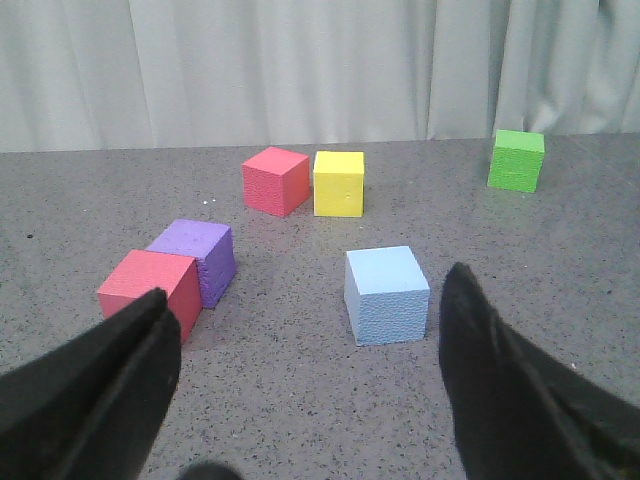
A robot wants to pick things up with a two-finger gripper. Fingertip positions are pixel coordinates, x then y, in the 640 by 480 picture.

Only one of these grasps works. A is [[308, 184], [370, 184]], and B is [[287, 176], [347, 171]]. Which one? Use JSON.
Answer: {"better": "A", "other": "finger_hits_object"}

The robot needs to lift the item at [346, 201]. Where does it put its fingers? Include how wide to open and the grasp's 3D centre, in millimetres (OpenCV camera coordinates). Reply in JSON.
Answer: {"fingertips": [[307, 183], [371, 184]], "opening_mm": 80, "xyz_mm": [23, -42, 611]}

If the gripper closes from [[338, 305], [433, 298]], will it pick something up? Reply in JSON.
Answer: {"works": true}

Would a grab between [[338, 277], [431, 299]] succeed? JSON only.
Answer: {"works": true}

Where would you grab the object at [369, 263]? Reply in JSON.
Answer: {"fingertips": [[333, 294], [433, 294]]}

